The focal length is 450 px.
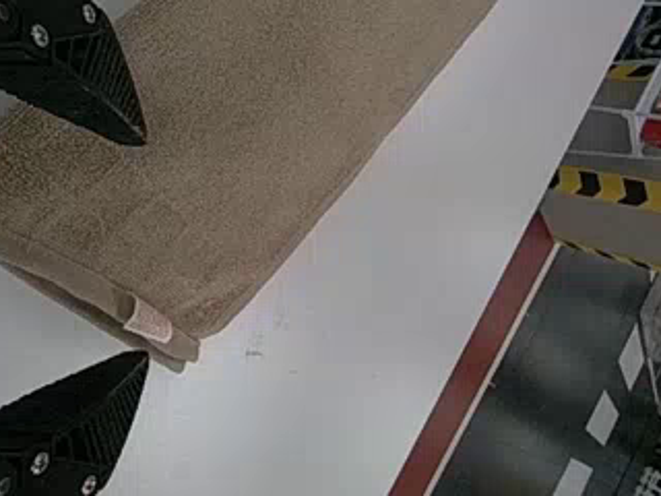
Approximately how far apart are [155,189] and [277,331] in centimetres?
15.0

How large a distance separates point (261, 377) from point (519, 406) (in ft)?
12.16

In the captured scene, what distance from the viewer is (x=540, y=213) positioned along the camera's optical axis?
273.7cm

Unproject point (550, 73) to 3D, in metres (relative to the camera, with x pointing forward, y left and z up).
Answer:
(0.514, -0.251, 0.200)

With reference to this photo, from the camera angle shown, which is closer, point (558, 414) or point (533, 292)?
point (533, 292)

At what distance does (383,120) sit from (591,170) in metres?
2.23

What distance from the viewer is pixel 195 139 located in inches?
9.69

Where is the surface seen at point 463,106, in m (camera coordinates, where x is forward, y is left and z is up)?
(0.418, -0.123, 0.131)

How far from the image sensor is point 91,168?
214mm

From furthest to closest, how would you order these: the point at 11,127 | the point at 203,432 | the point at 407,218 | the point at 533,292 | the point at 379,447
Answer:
the point at 533,292, the point at 379,447, the point at 407,218, the point at 203,432, the point at 11,127

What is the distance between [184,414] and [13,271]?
0.15 metres

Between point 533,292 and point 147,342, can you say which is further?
point 533,292

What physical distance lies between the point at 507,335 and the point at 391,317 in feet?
9.13

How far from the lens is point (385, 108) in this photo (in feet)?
1.11

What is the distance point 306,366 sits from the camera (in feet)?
1.24

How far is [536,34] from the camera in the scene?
0.47 m

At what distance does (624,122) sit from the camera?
7.011ft

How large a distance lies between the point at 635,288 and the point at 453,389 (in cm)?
382.6

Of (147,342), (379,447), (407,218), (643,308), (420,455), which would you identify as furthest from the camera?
(643,308)

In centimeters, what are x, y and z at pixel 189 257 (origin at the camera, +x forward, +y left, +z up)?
(26.4, 8.4, -0.6)

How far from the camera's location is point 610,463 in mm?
7465

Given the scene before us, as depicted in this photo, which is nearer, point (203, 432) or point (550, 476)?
point (203, 432)

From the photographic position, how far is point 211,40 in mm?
236
